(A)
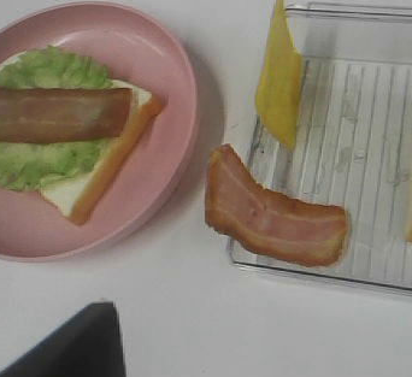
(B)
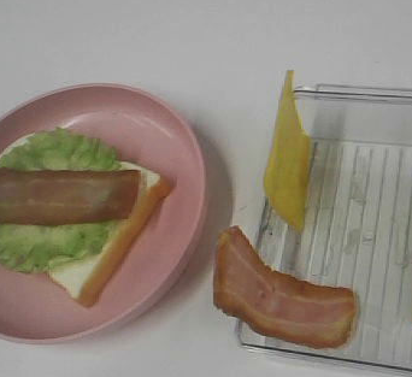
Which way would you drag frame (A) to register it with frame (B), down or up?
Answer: down
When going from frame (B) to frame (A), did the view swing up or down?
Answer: down
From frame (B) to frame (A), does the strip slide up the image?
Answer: yes
